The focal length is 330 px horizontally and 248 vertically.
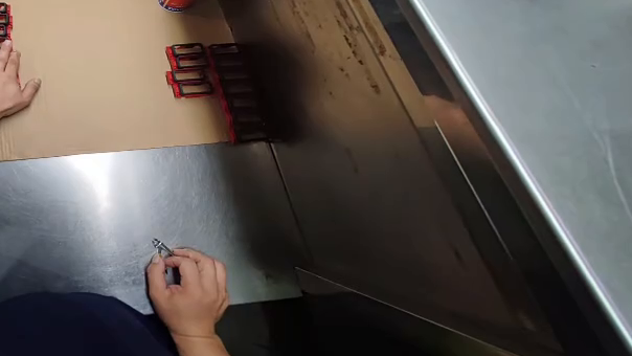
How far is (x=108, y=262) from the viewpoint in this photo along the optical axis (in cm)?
47.8

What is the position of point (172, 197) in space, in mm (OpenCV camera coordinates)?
(-175, 58, 532)

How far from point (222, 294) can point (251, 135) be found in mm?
288

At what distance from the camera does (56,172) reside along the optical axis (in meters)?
0.430

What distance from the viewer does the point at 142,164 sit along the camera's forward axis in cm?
50.3

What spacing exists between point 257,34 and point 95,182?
40.1 centimetres

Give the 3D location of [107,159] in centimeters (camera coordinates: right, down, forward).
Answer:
(-25.8, -0.8, 47.2)

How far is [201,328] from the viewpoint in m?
0.500

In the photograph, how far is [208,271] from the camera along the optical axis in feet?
1.680

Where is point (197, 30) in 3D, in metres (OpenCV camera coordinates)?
(-0.140, -0.323, 0.561)

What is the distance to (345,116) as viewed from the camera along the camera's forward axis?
1.623 feet

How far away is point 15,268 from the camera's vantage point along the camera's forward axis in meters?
0.408

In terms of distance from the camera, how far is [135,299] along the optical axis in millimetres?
499

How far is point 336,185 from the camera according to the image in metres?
0.532
